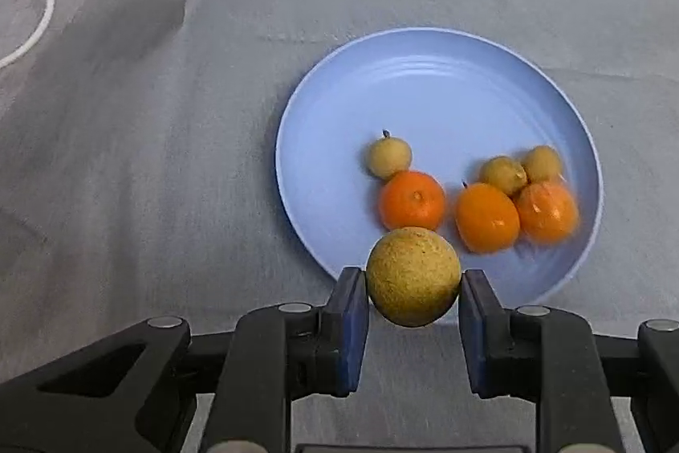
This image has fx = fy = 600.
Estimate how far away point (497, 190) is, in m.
0.337
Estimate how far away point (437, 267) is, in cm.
14.1
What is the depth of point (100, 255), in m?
0.266
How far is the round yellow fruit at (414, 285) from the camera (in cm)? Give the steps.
Actual size ≈ 2.5 cm
Edge pixels: (414, 227), (414, 327)
Size in pixels = 327 - 227 = 100 px
Distance from the camera = focal length · actual size / size in pixels = 600 · 2.5 / 100 = 15.0 cm
